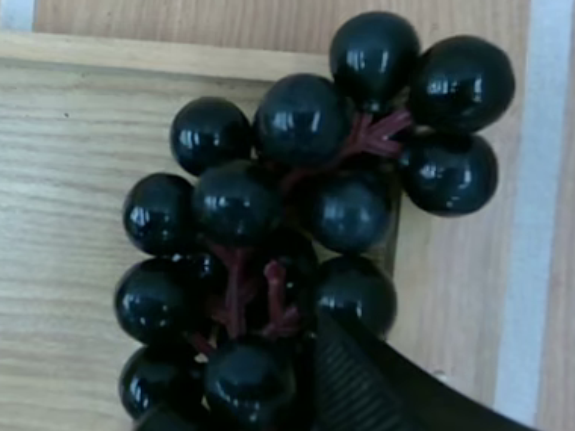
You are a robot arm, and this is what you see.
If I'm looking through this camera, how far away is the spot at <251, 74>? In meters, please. 0.16 m
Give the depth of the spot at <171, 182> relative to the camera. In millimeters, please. 139 mm
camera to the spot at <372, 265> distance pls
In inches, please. 5 in
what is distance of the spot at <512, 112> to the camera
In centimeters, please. 18 cm
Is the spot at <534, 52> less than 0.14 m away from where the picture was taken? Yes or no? No
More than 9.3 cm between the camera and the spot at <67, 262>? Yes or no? Yes
